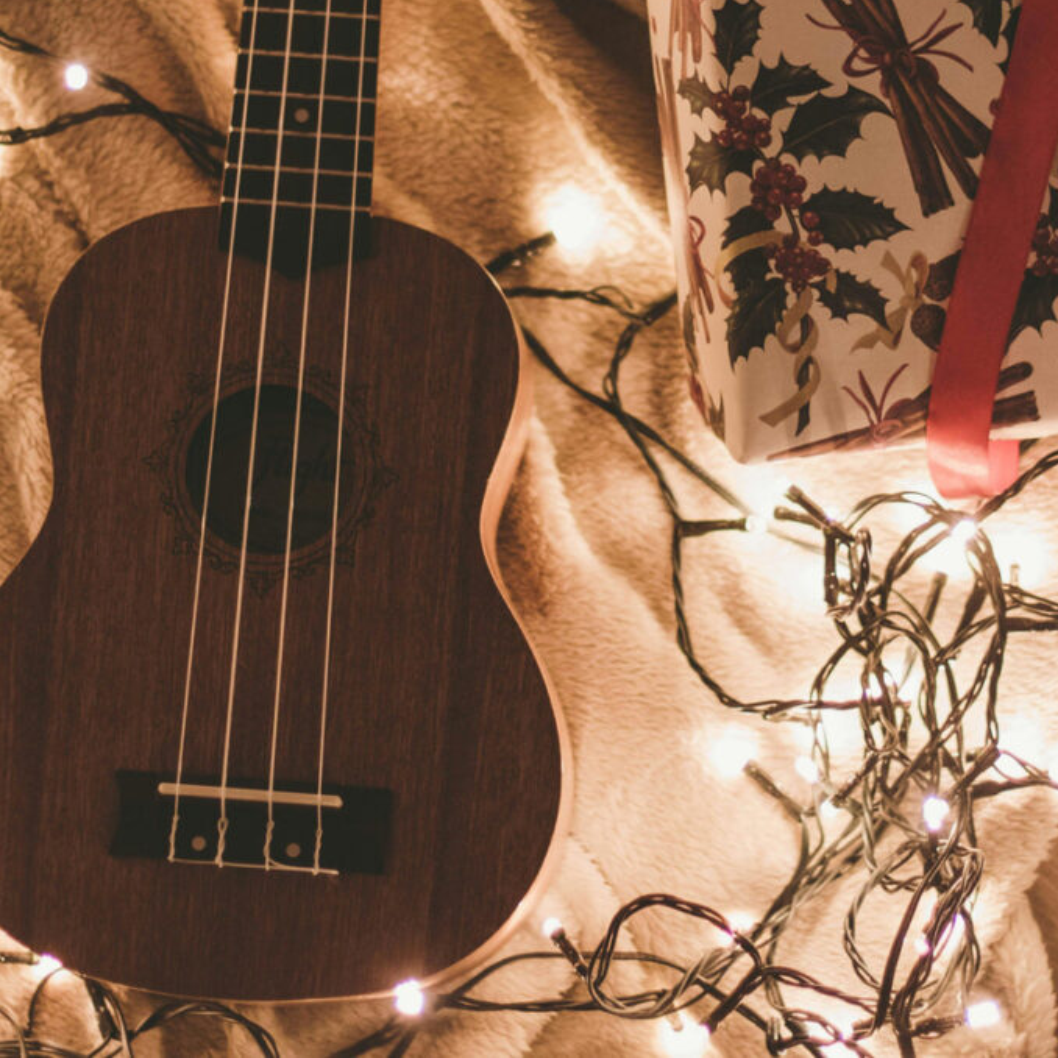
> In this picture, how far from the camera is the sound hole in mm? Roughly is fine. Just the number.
491
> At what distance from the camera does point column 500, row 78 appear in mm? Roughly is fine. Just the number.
570
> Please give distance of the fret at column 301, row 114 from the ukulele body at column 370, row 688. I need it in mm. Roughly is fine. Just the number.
167
